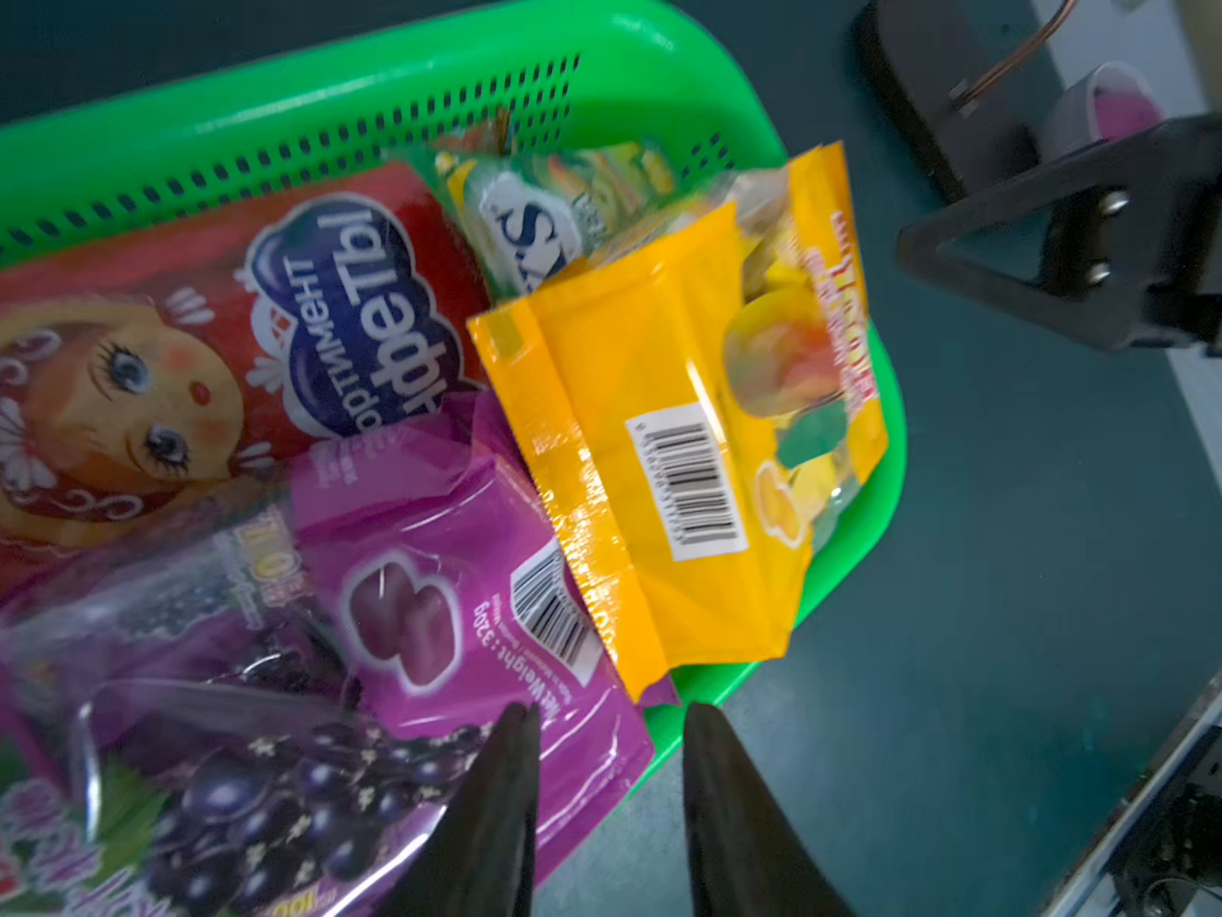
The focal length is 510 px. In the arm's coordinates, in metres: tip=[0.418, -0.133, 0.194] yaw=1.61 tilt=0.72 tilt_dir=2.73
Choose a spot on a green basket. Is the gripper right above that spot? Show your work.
Green basket: at (593, 74)
Where the gripper would land: (545, 667)
Offset right in the image ≈ 0.029 m
Offset up in the image ≈ 0.230 m
Image right, in the arm's axes = (cos(yaw), sin(yaw)) = (cos(1.61), sin(1.61)) = (-0.039, 0.999)
Image up, in the arm's axes = (-sin(yaw), cos(yaw)) = (-0.999, -0.039)
Move = offset right × image right + offset up × image up = 0.029 × (-0.039, 0.999) + 0.230 × (-0.999, -0.039) = (-0.231, 0.020) m
New position = tip + move = (0.418, -0.133) + (-0.231, 0.020) = (0.187, -0.113) m
Length of the move = √((-0.231)² + 0.020²) = 0.232 m
Lined up (within 0.02 m)? 0.232 ≥ 0.02, so no
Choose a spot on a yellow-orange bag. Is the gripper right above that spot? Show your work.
Yellow-orange bag: at (680, 367)
Where the gripper would land: (545, 667)
Offset right in the image ≈ 0.031 m
Offset up in the image ≈ 0.078 m
Image right, in the arm's axes = (cos(yaw), sin(yaw)) = (cos(1.61), sin(1.61)) = (-0.039, 0.999)
Image up, in the arm's axes = (-sin(yaw), cos(yaw)) = (-0.999, -0.039)
Move = offset right × image right + offset up × image up = 0.031 × (-0.039, 0.999) + 0.078 × (-0.999, -0.039) = (-0.079, 0.028) m
New position = tip + move = (0.418, -0.133) + (-0.079, 0.028) = (0.339, -0.105) m
Length of the move = √((-0.079)² + 0.028²) = 0.084 m
Lined up (within 0.02 m)? 0.084 ≥ 0.02, so no
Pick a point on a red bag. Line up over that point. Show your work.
Red bag: at (125, 371)
Where the gripper would land: (545, 667)
Offset right in the image ≈ -0.114 m
Offset up in the image ≈ 0.078 m
Image right, in the arm's axes = (cos(yaw), sin(yaw)) = (cos(1.61), sin(1.61)) = (-0.039, 0.999)
Image up, in the arm's axes = (-sin(yaw), cos(yaw)) = (-0.999, -0.039)
Move = offset right × image right + offset up × image up = -0.114 × (-0.039, 0.999) + 0.078 × (-0.999, -0.039) = (-0.073, -0.117) m
New position = tip + move = (0.418, -0.133) + (-0.073, -0.117) = (0.345, -0.250) m
Length of the move = √((-0.073)² + (-0.117)²) = 0.138 m
Already lined up (within 0.02 m)? 0.138 ≥ 0.02, so no
